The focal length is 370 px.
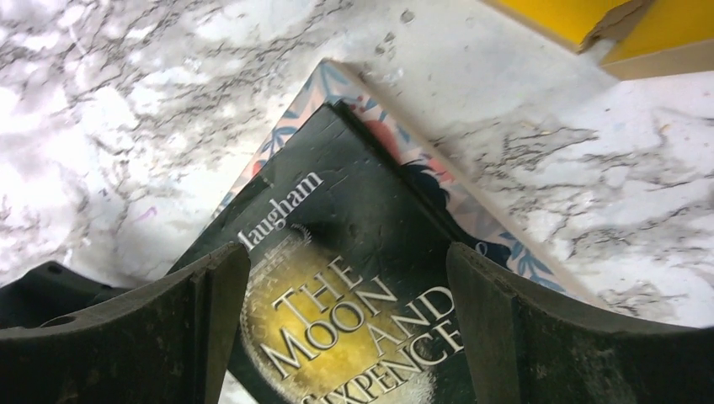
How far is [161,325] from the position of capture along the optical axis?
85 mm

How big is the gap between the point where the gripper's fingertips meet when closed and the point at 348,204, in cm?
2.0

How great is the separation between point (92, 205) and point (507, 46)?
27.7 cm

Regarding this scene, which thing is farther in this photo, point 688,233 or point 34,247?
point 34,247

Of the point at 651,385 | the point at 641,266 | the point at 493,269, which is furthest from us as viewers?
the point at 641,266

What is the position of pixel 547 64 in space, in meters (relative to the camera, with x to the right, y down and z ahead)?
(0.083, -0.062, 0.160)

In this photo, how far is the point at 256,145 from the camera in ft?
0.678

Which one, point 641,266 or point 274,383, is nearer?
point 641,266

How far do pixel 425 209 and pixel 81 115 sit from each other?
0.230 metres

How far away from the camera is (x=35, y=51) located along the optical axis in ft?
0.750

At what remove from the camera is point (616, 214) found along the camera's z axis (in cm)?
16.8

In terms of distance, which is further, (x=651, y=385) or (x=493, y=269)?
(x=493, y=269)

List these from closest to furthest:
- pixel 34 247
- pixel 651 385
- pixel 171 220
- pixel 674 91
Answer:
1. pixel 651 385
2. pixel 674 91
3. pixel 171 220
4. pixel 34 247

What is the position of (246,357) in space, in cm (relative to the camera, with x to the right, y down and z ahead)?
(-6.0, 8.2, 19.5)

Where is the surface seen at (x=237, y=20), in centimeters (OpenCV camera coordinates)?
(-6.4, -9.6, 19.0)

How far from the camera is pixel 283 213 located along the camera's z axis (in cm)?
16.6

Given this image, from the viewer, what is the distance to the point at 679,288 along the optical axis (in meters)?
0.170

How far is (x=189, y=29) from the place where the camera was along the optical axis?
198 millimetres

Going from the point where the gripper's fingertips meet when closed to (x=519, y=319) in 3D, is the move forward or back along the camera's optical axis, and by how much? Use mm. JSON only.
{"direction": "back", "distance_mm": 67}

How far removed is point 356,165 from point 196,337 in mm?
85

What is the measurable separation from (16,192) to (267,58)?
229 mm

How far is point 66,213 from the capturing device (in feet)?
0.855

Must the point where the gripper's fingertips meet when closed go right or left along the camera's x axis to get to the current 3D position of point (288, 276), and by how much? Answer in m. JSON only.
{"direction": "left", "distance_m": 0.028}

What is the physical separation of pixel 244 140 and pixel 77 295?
140mm

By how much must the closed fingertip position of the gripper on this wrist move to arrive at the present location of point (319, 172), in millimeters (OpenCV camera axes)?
(-12, -32, 6)

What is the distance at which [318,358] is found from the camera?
0.604 feet

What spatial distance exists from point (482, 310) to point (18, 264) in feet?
1.179
